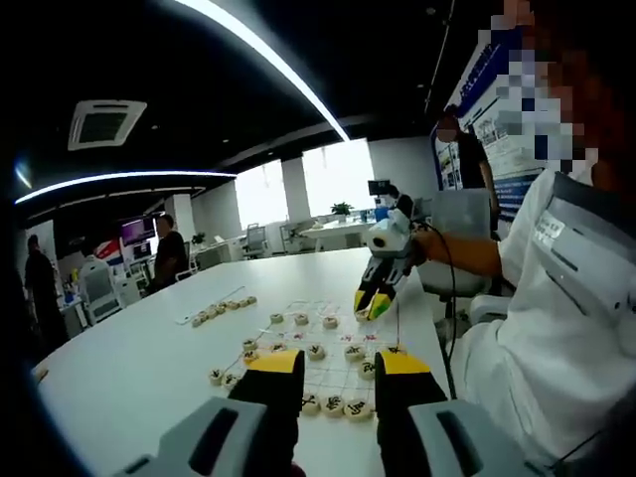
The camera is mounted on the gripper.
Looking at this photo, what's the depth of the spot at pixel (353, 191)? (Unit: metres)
around 4.73m
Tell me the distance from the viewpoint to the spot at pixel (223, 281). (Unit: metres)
around 0.81m
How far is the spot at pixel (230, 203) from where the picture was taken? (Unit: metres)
around 5.55m
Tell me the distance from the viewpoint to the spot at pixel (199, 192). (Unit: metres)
around 5.68m
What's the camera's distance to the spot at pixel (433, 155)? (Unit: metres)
around 4.03m
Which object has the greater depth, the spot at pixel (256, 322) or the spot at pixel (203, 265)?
the spot at pixel (203, 265)
